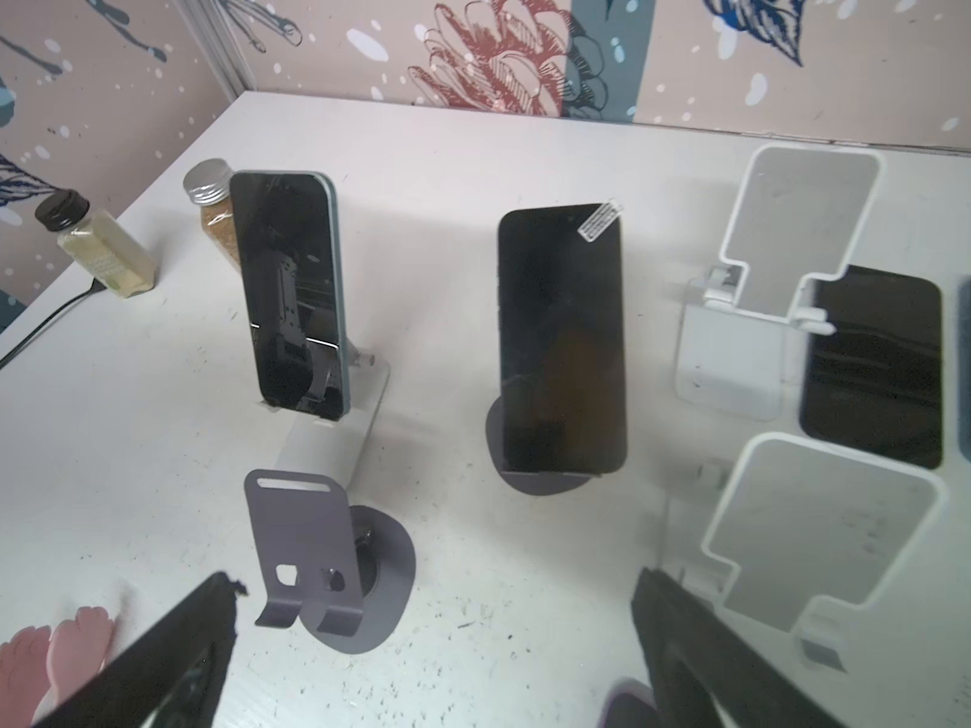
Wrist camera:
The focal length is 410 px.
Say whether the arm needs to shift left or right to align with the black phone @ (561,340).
right
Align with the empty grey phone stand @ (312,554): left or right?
left
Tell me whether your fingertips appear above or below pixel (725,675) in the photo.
above
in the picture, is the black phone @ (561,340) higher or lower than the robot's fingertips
higher
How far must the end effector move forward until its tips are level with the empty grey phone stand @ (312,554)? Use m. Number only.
0.088
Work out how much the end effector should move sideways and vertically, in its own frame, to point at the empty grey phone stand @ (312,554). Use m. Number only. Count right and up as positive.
[-0.065, -0.096]
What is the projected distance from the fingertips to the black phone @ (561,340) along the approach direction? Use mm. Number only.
156
